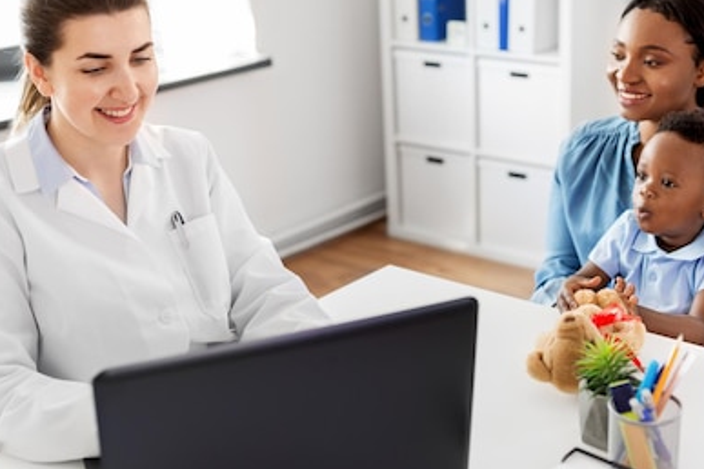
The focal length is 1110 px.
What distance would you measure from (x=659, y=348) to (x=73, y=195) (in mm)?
870

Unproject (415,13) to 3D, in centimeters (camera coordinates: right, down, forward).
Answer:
(23, -80, 400)

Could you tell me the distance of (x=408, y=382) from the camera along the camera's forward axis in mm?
1160

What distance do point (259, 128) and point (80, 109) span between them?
241 cm

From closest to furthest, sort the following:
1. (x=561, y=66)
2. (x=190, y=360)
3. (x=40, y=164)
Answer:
(x=190, y=360) → (x=40, y=164) → (x=561, y=66)

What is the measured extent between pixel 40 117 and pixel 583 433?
2.89 ft

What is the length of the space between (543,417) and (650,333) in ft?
1.06

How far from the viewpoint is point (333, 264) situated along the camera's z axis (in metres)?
4.07

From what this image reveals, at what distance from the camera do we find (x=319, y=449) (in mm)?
1157

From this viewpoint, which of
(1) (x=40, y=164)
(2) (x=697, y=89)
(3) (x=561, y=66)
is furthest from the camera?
(3) (x=561, y=66)

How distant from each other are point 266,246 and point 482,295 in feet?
1.22

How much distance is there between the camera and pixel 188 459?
1.09 metres

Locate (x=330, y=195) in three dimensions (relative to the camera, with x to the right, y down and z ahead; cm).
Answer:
(-8, -15, 433)

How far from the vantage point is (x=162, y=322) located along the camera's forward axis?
160 centimetres

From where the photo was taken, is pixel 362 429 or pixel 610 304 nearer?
pixel 362 429

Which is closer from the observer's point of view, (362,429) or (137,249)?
(362,429)

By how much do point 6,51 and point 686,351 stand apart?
2773 millimetres

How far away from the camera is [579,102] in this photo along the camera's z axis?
3729 millimetres

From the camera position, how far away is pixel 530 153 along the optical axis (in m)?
3.85

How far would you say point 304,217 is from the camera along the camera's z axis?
423 cm

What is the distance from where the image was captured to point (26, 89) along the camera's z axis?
1.70m

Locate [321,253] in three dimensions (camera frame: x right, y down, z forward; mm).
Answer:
(-114, 71, 4185)

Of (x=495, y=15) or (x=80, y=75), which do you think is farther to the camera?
(x=495, y=15)
